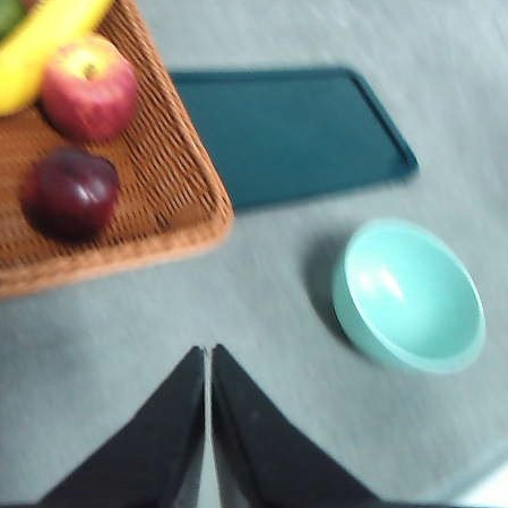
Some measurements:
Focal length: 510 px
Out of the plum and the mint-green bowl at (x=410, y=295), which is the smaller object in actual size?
plum
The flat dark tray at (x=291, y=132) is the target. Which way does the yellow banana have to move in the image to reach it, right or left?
right
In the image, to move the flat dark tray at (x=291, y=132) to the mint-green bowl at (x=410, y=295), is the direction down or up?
down
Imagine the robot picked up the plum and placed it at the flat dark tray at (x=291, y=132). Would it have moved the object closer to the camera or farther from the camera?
farther
